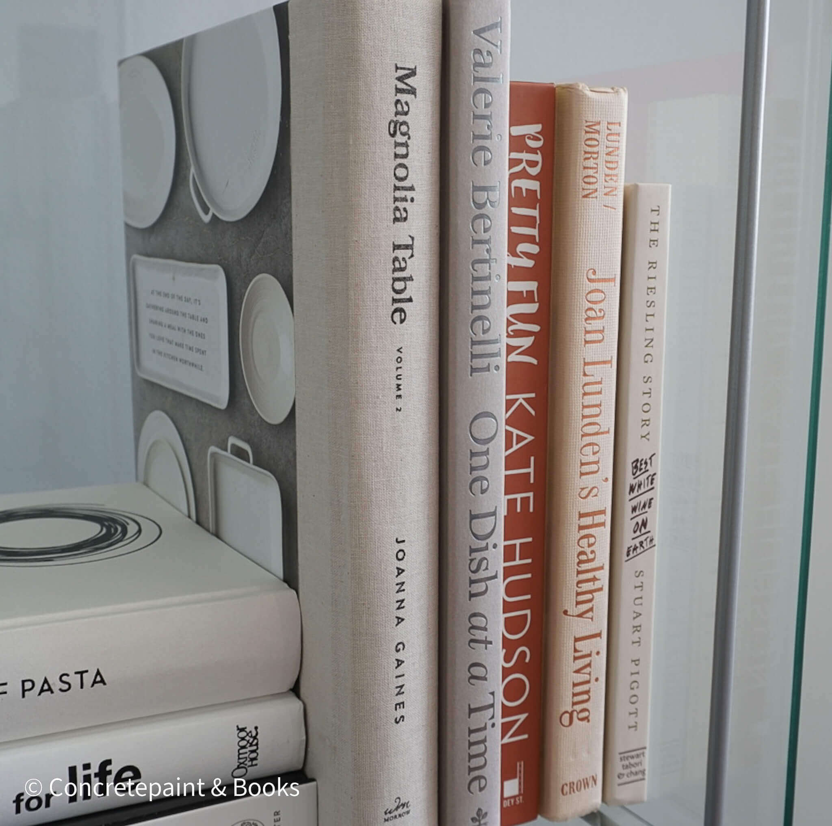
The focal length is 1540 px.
object width the ivory book spine near column 581, row 439 (cm): 2
the ivory book spine near column 581, row 439 camera distance (cm): 50
true length of the ivory book spine near column 581, row 439 (cm): 24
